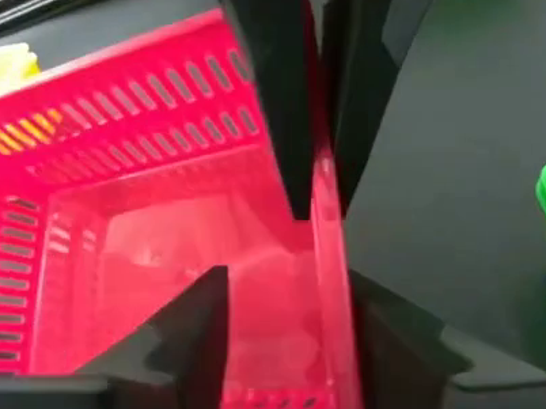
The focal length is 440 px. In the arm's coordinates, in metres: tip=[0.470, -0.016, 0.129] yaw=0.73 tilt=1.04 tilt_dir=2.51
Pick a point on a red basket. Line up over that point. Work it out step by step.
Red basket: at (94, 185)
Where the gripper would land: (315, 339)
Gap right in the image ≈ -0.089 m
Gap up in the image ≈ 0.077 m
Image right, in the arm's axes = (cos(yaw), sin(yaw)) = (cos(0.73), sin(0.73)) = (0.745, 0.667)
Image up, in the arm's axes = (-sin(yaw), cos(yaw)) = (-0.667, 0.745)
Move = gap right · image right + gap up · image up = -0.089 · (0.745, 0.667) + 0.077 · (-0.667, 0.745) = (-0.118, -0.002) m
New position = tip + move = (0.470, -0.016) + (-0.118, -0.002) = (0.352, -0.018) m
Length of the move = √((-0.118)² + (-0.002)²) = 0.118 m
Lined up already (within 0.02 m)? 0.118 ≥ 0.02, so no
